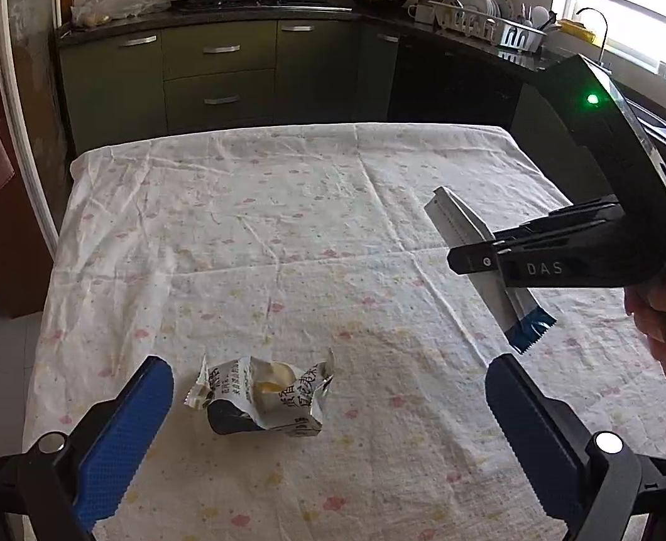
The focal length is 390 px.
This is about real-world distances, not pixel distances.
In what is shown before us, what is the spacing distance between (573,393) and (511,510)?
10.9 centimetres

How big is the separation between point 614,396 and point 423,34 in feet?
4.387

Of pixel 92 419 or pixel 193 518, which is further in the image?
pixel 193 518

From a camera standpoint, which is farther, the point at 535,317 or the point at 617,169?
the point at 535,317

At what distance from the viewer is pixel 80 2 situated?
1179mm

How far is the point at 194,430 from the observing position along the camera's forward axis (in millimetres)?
200

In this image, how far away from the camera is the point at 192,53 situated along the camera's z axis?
1233 millimetres

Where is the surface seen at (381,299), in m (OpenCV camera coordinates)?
(0.037, 0.022, 0.295)

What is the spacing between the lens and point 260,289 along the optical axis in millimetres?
289

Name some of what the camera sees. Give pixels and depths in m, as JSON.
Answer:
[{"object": "flowered tablecloth", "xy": [264, 231], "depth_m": 0.340}]

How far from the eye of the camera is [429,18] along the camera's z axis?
140.7cm

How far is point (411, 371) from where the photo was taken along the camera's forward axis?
248mm

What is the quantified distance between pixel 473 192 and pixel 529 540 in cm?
37.6

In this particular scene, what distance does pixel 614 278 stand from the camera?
134 millimetres

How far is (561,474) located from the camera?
65mm

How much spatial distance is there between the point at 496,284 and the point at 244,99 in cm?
150.0

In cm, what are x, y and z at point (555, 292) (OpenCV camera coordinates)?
(20.8, 2.2, 32.0)
